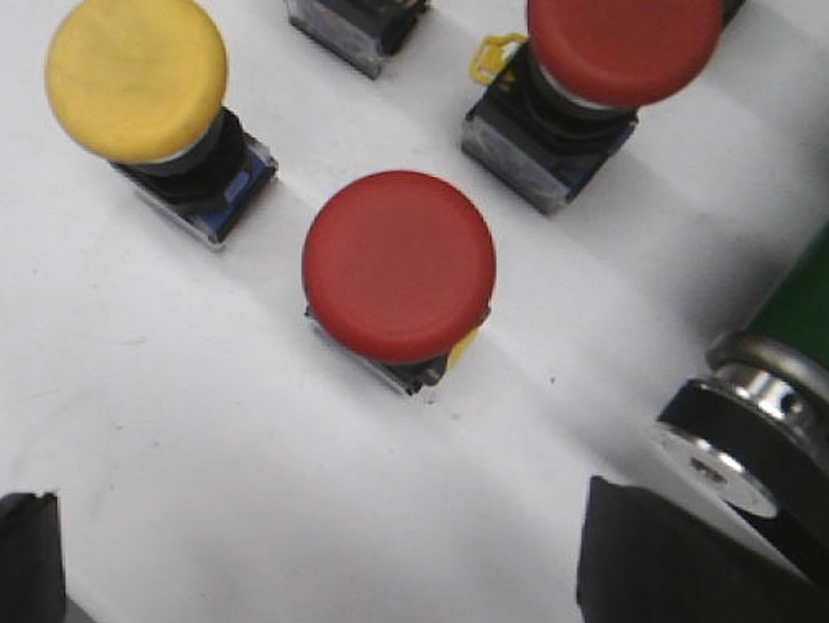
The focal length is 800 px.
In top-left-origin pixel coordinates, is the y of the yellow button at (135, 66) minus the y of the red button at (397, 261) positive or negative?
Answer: Negative.
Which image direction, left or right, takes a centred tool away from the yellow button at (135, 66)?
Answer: Right.
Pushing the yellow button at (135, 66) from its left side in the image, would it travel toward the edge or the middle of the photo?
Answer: The middle.
